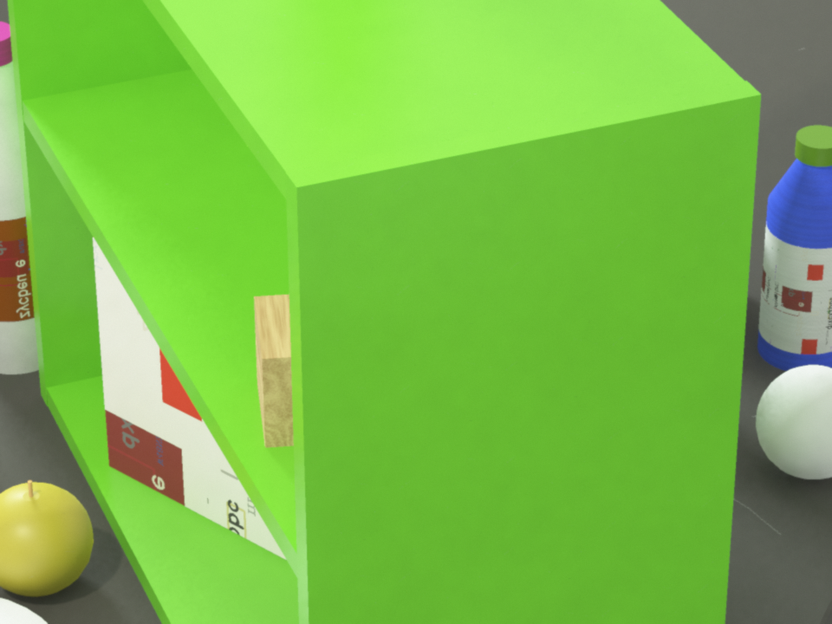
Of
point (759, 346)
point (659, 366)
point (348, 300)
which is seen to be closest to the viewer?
point (348, 300)

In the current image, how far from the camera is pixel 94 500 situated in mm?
1784

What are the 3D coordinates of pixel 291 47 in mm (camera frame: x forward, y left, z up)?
(1363, 57, 122)

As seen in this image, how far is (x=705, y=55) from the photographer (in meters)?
1.355

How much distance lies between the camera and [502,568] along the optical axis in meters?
1.408

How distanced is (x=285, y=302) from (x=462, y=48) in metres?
0.177

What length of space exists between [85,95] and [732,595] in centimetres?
48.2

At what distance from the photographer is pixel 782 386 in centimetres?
177.5

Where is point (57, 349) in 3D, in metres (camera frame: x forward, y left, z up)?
(1.850, 0.225, -0.024)

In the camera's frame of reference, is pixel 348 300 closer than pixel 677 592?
Yes

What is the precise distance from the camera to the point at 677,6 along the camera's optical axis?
2.342 m

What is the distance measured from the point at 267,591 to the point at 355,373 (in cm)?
39.7

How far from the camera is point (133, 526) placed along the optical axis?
1.738 metres

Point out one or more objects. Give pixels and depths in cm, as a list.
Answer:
- ball (798, 422): 175.9 cm

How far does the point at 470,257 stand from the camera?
1.307 m

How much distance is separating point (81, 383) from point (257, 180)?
25.9 cm

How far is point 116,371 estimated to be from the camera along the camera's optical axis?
1.742m
